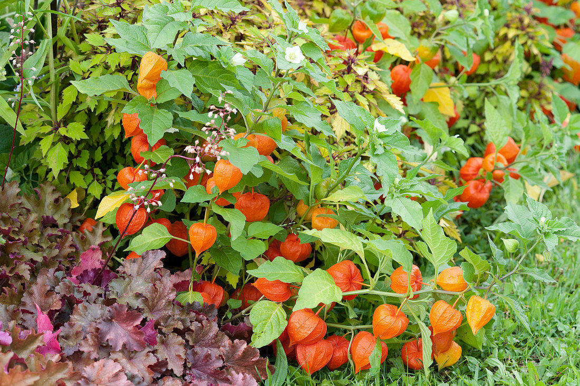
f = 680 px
Nearer to camera: the pink-tinged leaf near (47, 334), or the yellowing leaf near (394, 49)?
[A] the pink-tinged leaf [B] the yellowing leaf
Answer: A
How far away does the dried orange husk near (346, 277) sit from the point where this was shot?
[A] 946mm [B] 2016mm
Answer: A
Please compute the straight-line distance between the green leaf near (103, 85) and the dried orange husk near (346, 277).
[A] 823mm [B] 423mm
Answer: B
Checking: how far is the green stem near (51, 70) from my camera right now?
[A] 1925mm [B] 556mm [C] 1035mm [D] 299mm
Answer: C
Depth estimate for the green leaf near (103, 85), please.
[A] 904mm [B] 520mm
Answer: A
When you look at this picture and think about how far things are from the camera, which would you say is nearer, the spot at (558, 160) or the spot at (103, 319)?
[A] the spot at (558, 160) [B] the spot at (103, 319)
Answer: B
Find the distance between the green stem near (51, 70) and the pink-tinged leaf near (47, 334).
[A] 248mm [B] 431mm
Answer: B
